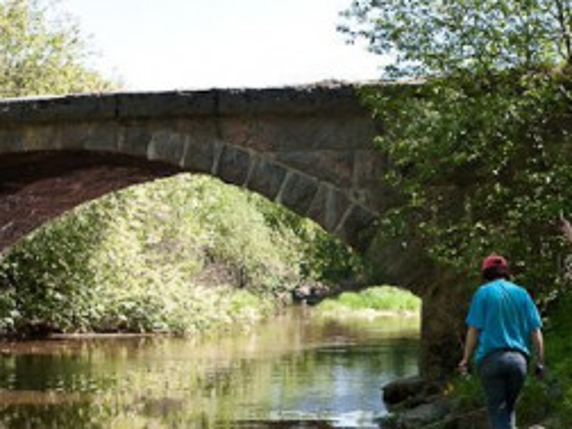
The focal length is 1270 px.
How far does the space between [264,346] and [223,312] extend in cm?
666

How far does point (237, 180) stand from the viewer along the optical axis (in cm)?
1492

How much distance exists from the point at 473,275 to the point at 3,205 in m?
10.5

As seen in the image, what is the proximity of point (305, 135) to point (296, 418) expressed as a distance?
3162mm

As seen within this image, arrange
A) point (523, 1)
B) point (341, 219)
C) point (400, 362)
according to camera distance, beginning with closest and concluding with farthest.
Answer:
1. point (523, 1)
2. point (341, 219)
3. point (400, 362)

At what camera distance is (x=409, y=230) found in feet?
42.3

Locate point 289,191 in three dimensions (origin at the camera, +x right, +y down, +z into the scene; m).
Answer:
(0.04, -0.26, 14.46)

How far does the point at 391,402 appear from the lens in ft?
44.8

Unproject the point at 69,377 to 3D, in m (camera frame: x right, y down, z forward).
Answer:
(-3.20, 2.41, 18.86)

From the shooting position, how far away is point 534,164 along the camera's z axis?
11.8 meters

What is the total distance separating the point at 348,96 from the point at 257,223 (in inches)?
1070

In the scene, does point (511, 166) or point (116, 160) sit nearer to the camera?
point (511, 166)

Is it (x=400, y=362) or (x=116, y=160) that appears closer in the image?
(x=116, y=160)

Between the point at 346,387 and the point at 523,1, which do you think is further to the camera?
the point at 346,387

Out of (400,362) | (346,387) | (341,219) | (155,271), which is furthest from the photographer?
(155,271)

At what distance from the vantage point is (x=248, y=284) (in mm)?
39615

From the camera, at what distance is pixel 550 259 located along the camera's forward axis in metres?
11.4

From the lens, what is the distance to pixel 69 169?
725 inches

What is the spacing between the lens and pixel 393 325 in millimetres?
30899

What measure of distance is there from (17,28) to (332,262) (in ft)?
34.4

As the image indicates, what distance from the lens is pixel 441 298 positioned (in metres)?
12.8

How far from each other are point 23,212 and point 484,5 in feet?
38.7

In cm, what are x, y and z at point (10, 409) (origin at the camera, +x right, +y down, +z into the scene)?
(-328, 232, 1524)
